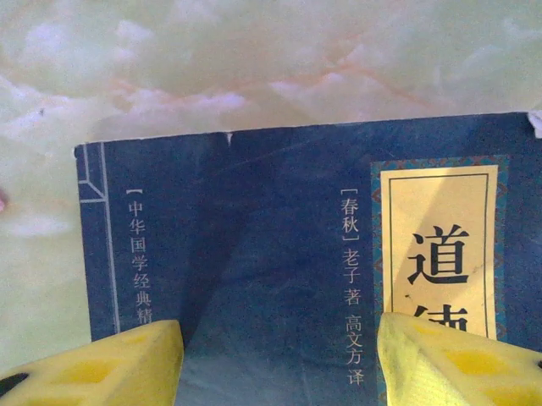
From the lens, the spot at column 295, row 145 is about 9.3 cm away.
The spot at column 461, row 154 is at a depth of 9.2 cm.
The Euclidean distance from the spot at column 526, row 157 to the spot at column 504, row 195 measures 1.2 cm.
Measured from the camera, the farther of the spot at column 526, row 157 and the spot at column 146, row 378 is the spot at column 526, row 157.
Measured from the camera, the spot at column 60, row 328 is 10.6 cm away.
